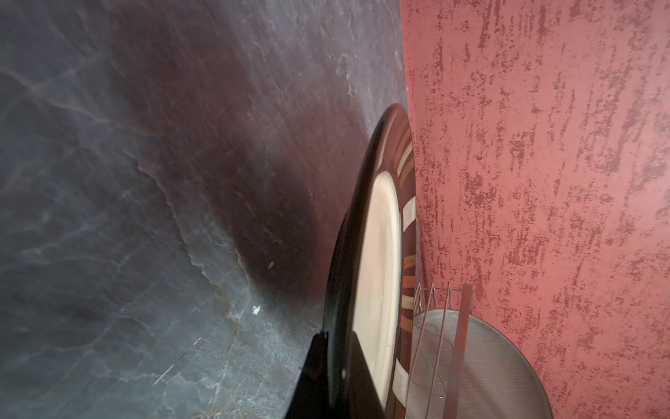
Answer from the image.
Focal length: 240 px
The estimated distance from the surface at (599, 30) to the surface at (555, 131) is 11.7 centimeters.
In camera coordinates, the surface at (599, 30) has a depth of 29.6 centimeters.
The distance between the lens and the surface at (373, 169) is 8.0 centimeters.
